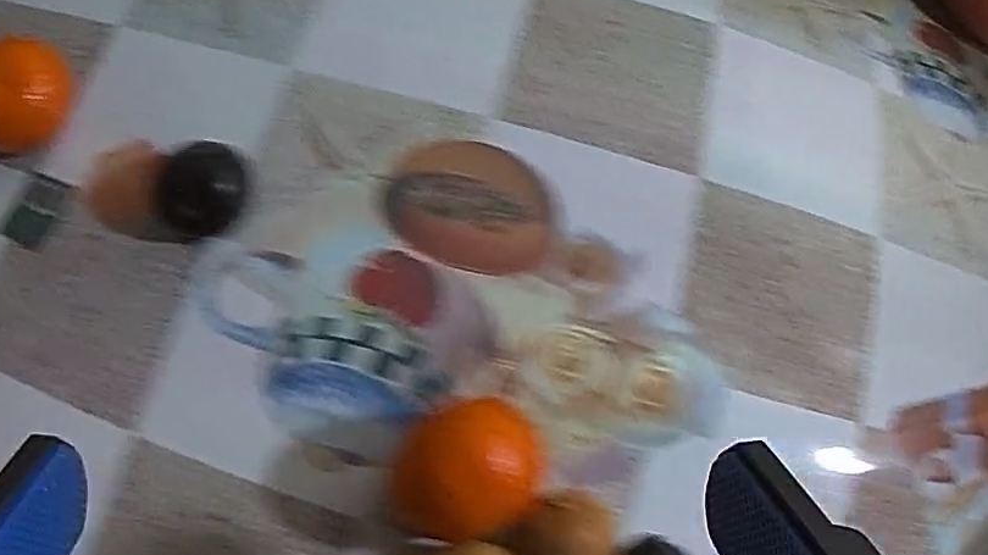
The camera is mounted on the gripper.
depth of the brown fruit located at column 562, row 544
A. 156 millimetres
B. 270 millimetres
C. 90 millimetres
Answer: A
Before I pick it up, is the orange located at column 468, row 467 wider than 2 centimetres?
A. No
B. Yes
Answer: B
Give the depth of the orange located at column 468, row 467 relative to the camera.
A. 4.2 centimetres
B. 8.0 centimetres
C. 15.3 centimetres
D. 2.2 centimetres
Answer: C
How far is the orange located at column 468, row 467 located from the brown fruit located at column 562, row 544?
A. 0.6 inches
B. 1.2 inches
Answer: B
